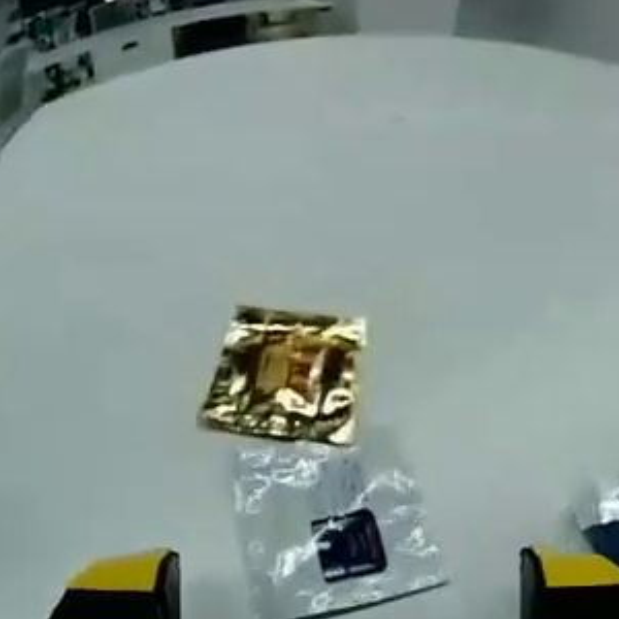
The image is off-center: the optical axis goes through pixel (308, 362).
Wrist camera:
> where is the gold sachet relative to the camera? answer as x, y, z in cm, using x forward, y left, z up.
(18.4, 2.3, -0.1)
